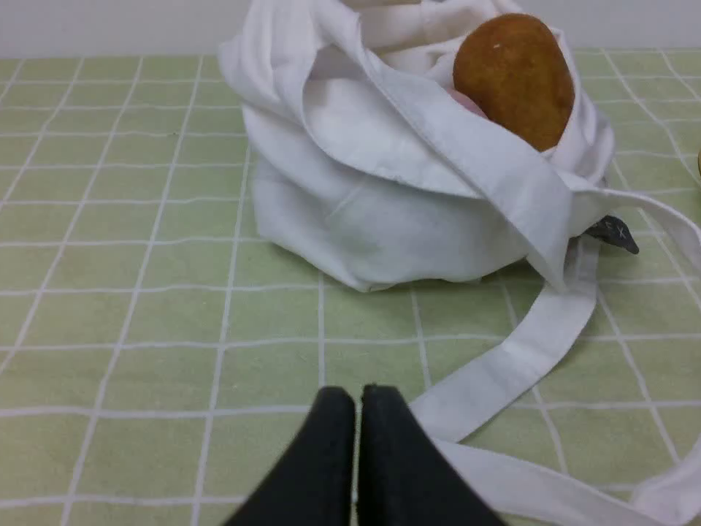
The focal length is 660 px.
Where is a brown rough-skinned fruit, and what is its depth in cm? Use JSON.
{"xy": [512, 75], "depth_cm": 28.8}
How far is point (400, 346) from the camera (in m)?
0.309
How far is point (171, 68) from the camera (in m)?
0.527
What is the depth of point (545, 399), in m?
0.289
